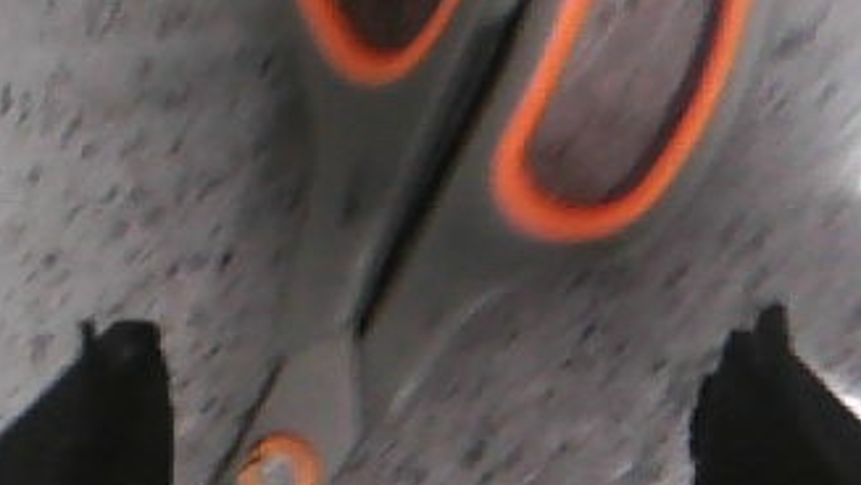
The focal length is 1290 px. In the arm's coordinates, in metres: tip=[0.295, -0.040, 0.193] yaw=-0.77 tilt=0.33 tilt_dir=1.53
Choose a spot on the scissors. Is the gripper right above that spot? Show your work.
Scissors: at (430, 209)
Going straight down, the gripper lands at: (538, 228)
Error right in the image ≈ -0.016 m
Error up in the image ≈ 0.001 m
Image right, in the arm's axes = (cos(yaw), sin(yaw)) = (cos(-0.77), sin(-0.77)) = (0.718, -0.696)
Image up, in the arm's axes = (-sin(yaw), cos(yaw)) = (0.696, 0.718)
Move = error right · image right + error up · image up = -0.016 · (0.718, -0.696) + 0.001 · (0.696, 0.718) = (-0.011, 0.012) m
Target = tip + move = (0.295, -0.040) + (-0.011, 0.012) = (0.284, -0.028) m
Length of the move = √((-0.011)² + 0.012²) = 0.016 m
Lined up (within 0.02 m)? 0.016 < 0.02, so yes
